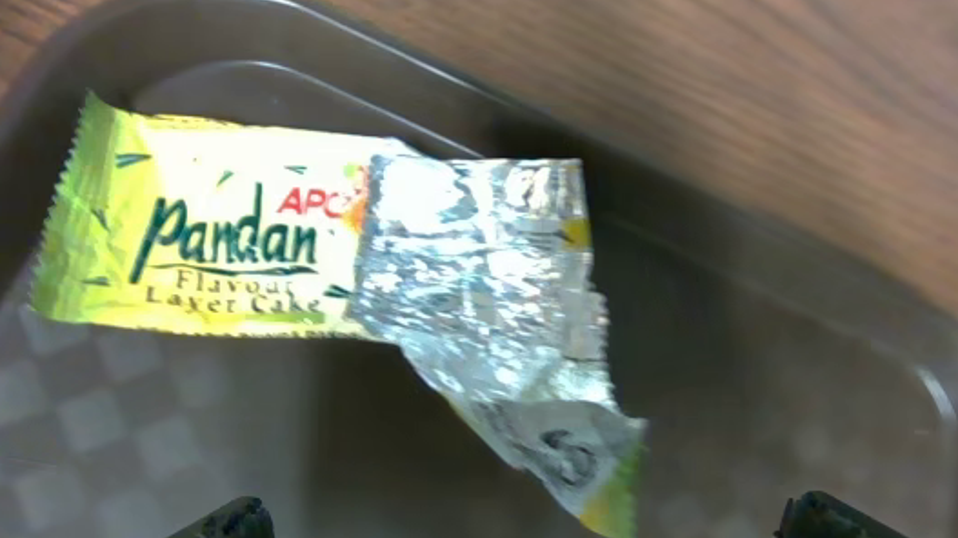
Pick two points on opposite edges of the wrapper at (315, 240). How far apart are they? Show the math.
Physical span ≈ 13.5 cm
Endpoints: (75, 147), (604, 354)
Span in pixels = sqrt((604 - 75)^2 + (354 - 147)^2) = 568 px
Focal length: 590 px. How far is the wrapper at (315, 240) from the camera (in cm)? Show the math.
Depth = focal length * physical span / span in pixels = 590 * 13.5 / 568 = 14.0 cm
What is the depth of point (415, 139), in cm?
17.0
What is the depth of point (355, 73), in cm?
16.7
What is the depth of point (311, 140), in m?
0.15
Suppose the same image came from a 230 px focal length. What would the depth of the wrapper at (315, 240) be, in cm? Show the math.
Depth = focal length * physical span / span in pixels = 230 * 13.5 / 568 = 5.5 cm
